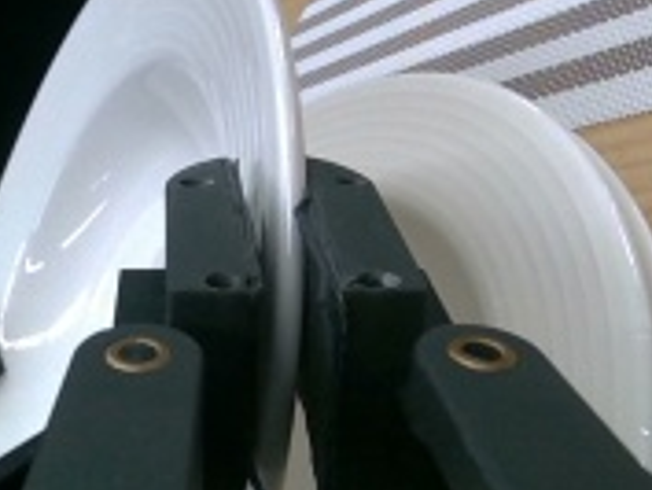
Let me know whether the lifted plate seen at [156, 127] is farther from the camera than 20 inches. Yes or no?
no
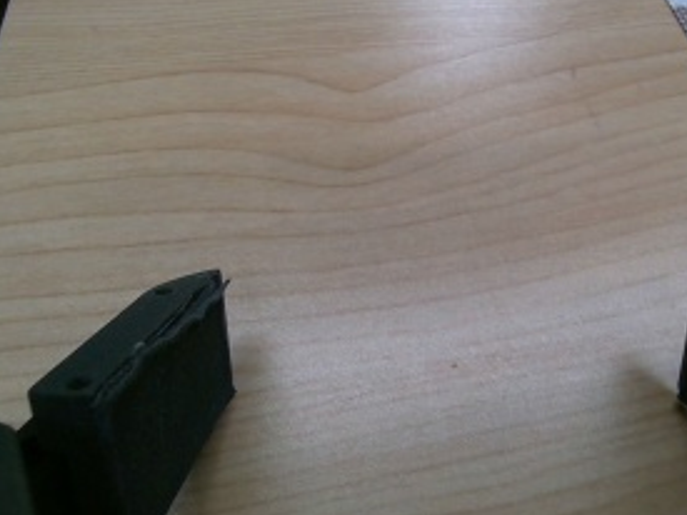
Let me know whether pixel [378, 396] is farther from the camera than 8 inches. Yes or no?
no
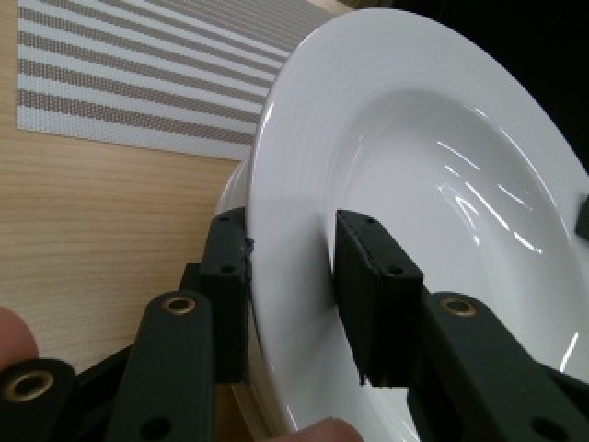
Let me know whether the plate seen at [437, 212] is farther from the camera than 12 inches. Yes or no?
no
